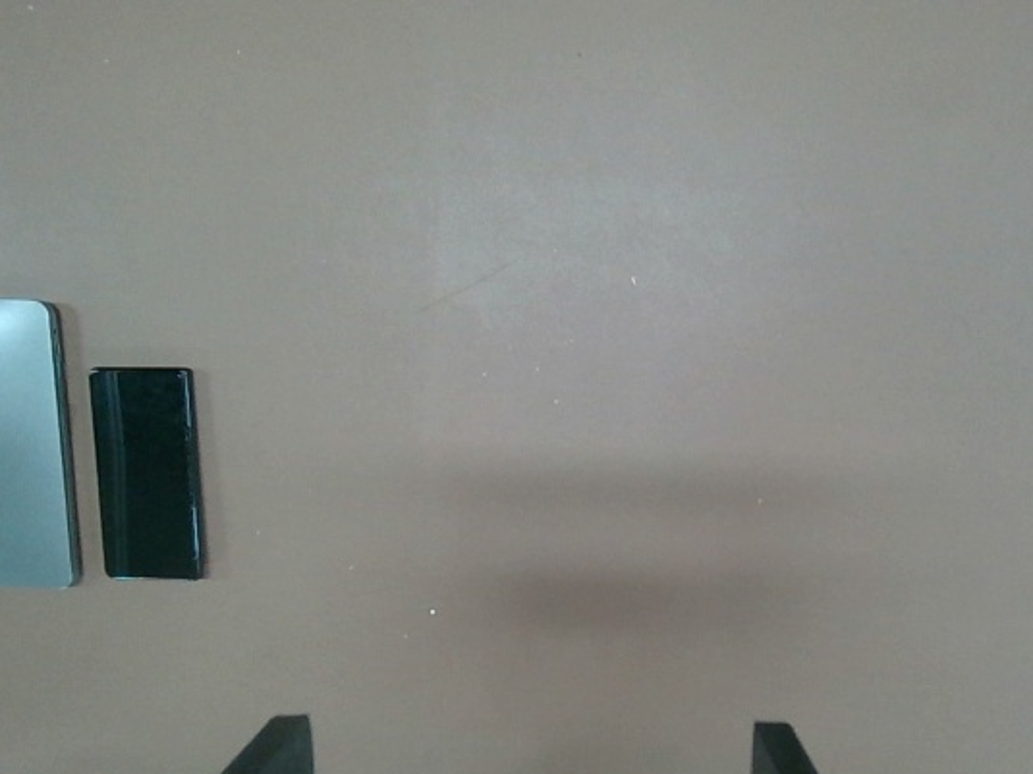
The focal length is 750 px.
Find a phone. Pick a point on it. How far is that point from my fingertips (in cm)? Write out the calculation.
Where the fingertips would meet: pixel (540, 738), depth ≈ 16.4 cm
Phone: pixel (145, 473), depth ≈ 54.7 cm
Ahead = object depth - fingertip depth = 54.7 - 16.4 = 38.3 cm
Right of the fingertips ≈ -31.7 cm
Down from the fingertips ≈ -5.4 cm
Total distance = √(ahead² + right² + down²) = √(38.3² + (-31.7)² + (-5.4)²) = 50.0 cm
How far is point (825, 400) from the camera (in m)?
0.53
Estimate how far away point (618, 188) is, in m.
0.51
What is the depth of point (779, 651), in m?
0.56
